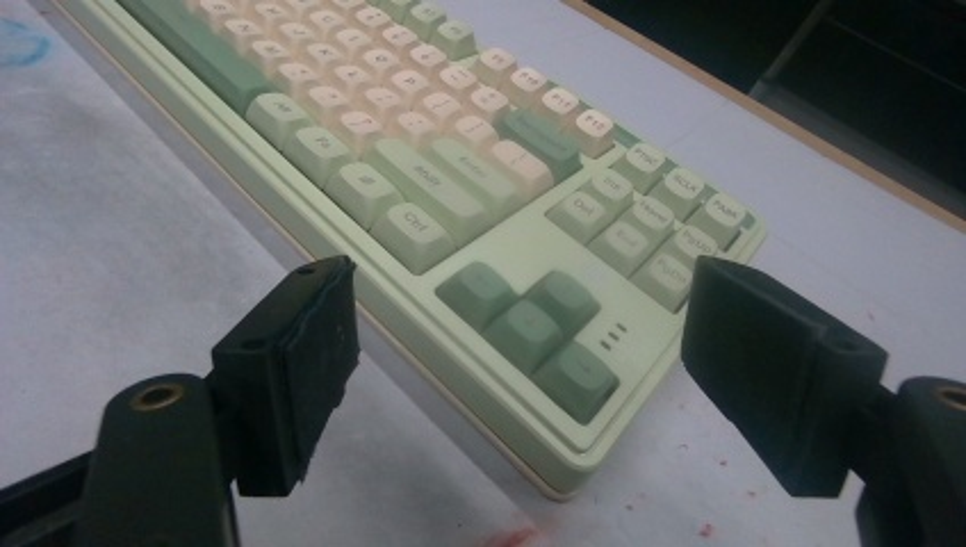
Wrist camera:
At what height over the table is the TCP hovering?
6 cm
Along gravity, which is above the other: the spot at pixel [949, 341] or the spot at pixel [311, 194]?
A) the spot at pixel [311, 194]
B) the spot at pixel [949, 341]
A
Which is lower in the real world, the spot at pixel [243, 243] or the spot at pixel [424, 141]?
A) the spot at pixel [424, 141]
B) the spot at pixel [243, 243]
B
